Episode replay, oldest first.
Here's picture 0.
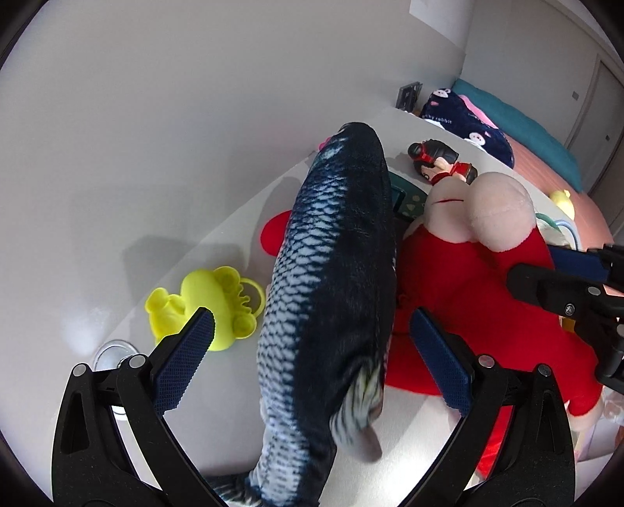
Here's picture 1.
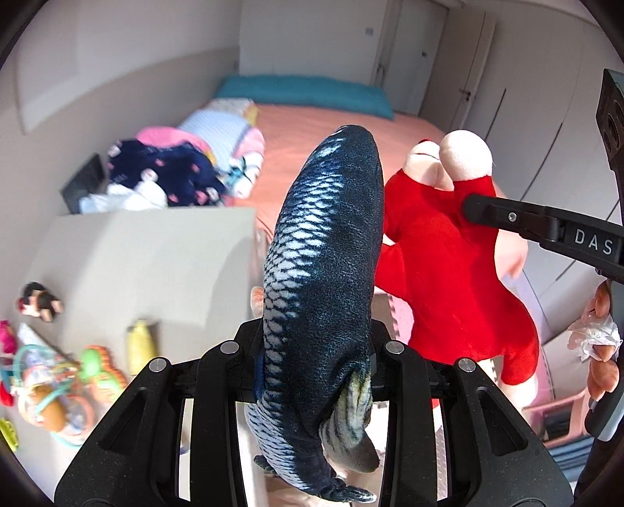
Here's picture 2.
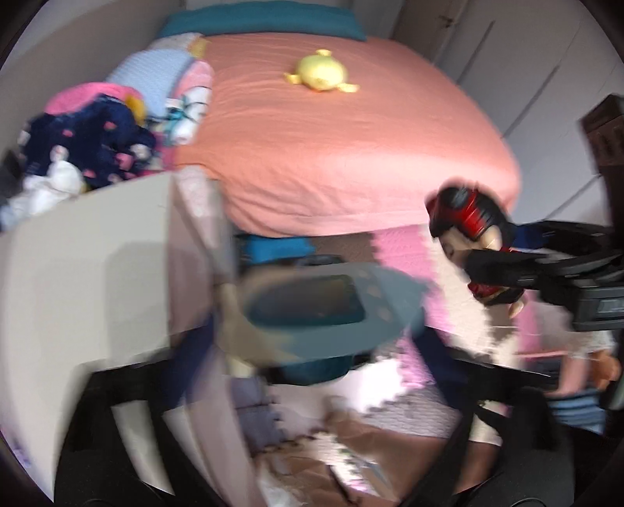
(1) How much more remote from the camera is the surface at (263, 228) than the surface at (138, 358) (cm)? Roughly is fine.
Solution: 63
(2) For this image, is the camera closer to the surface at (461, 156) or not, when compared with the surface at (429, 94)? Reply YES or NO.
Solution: YES
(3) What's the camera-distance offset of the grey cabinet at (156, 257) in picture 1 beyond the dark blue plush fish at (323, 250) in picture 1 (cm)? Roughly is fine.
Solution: 19
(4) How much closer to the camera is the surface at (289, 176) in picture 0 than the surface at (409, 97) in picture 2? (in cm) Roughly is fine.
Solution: 56
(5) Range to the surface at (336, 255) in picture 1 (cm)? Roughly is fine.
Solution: 7
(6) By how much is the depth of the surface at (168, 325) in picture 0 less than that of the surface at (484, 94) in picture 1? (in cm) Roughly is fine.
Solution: 133
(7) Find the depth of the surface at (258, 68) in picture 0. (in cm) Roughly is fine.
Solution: 15
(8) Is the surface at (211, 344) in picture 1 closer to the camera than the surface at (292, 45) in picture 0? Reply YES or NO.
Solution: NO
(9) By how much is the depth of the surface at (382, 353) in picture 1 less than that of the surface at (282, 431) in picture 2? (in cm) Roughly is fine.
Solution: 57
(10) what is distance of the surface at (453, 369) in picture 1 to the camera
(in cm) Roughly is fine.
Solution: 7
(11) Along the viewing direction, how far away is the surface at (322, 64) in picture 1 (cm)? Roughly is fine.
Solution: 197
